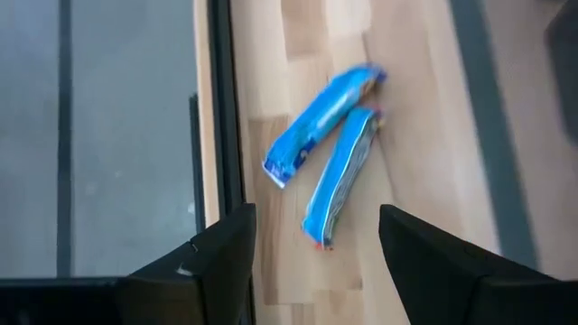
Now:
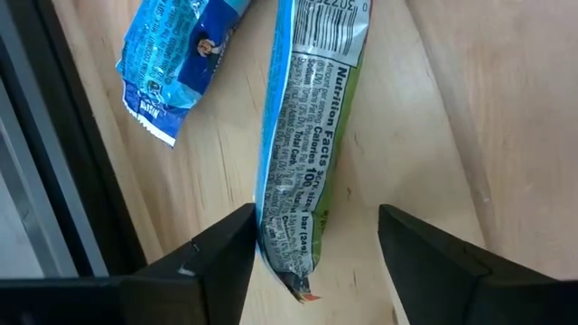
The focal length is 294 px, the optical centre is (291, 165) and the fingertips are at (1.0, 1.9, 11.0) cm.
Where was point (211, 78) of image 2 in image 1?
[301, 164]
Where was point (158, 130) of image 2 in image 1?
[278, 181]
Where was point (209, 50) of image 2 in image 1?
[304, 154]
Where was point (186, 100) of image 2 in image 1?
[292, 172]
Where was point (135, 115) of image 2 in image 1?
[269, 173]
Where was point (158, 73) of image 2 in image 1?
[286, 160]
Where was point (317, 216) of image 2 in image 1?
[335, 218]
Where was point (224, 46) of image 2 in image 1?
[309, 154]
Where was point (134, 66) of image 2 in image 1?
[276, 155]
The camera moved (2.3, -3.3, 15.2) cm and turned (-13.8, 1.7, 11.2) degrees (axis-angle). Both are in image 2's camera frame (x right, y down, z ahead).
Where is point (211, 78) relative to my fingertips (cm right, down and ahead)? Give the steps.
In image 1: (301, 164)
Lens distortion: small
Without the rotation = (301, 164) rotated by (13.8, -1.7, -11.2) degrees = (285, 91)
Shift in x = 285 - 211 = 74 px
Pixels from centre = 285 - 291 = -6 px
Depth = (focal length · move right - pixels from centre · move ahead) / shift = (294 · 2.3 - (-6) · 15.2) / 74 = (676.2 - (-91.2)) / 74 = 767.4 / 74 = 10.4 cm
Right of the camera = (x - centre x) · depth / focal length = (211 - 291) · 10.4 / 294 = -2.8 cm
Down from the camera = (y - centre y) · depth / focal length = (78 - 165) · 10.4 / 294 = -3.1 cm
Offset = (right, down, depth) - fingertips = (-2.8, -3.1, 10.4) - (1.0, 1.9, 11.0) = (-3.8, -5.0, -0.6) cm
Between the fingers? no
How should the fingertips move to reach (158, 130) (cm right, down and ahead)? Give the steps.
In image 1: (278, 181)
Lens distortion: small
Without the rotation = (278, 181) rotated by (13.8, -1.7, -11.2) degrees = (265, 113)
Shift in x = 265 - 158 = 107 px
Pixels from centre = 265 - 291 = -26 px
Depth = (focal length · move right - pixels from centre · move ahead) / shift = (294 · 2.3 - (-26) · 15.2) / 107 = (676.2 - (-395.2)) / 107 = 1071.4 / 107 = 10.0 cm
Right of the camera = (x - centre x) · depth / focal length = (158 - 291) · 10.0 / 294 = -4.5 cm
Down from the camera = (y - centre y) · depth / focal length = (130 - 165) · 10.0 / 294 = -1.2 cm
Offset = (right, down, depth) - fingertips = (-4.5, -1.2, 10.0) - (1.0, 1.9, 11.0) = (-5.5, -3.1, -1.0) cm
Between the fingers? no
